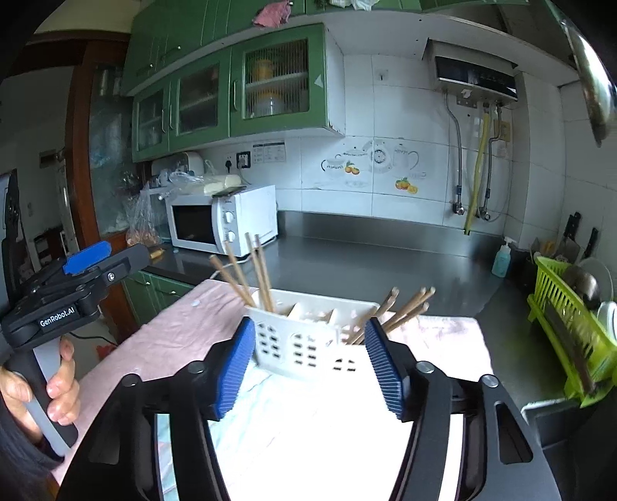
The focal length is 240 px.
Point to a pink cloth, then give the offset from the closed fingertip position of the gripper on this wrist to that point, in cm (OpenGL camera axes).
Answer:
(162, 339), offset (-33.4, -14.1, -32.0)

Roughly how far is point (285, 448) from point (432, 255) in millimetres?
933

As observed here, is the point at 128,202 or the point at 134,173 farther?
the point at 134,173

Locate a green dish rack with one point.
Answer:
(570,328)

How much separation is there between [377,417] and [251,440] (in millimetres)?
193

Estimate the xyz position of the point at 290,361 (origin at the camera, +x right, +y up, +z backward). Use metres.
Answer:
(-0.027, -0.160, -0.359)

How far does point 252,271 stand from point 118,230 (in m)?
0.983

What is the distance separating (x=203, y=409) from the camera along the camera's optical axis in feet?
0.201

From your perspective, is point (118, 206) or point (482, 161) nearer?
point (482, 161)

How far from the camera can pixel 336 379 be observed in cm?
34.8

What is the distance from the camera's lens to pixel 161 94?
80.8 centimetres

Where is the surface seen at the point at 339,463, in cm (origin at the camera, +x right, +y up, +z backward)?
(4.3, -27.1, -23.3)

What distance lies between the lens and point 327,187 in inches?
41.09

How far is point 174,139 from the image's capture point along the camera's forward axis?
0.839 metres

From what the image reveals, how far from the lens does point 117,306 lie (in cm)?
105.0

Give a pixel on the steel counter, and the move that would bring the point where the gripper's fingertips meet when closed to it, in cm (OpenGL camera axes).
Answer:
[366, 262], offset (22.0, 3.5, -73.8)

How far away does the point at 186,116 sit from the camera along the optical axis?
789 millimetres

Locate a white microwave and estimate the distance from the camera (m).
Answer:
(228, 219), 0.831 m

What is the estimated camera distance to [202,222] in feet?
2.943

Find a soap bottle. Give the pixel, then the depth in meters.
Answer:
[501,260], 0.710 meters

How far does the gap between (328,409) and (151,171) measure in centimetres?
149.6

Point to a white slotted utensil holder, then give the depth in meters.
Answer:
(308, 342), 0.328 meters

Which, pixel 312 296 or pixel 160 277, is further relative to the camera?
pixel 160 277
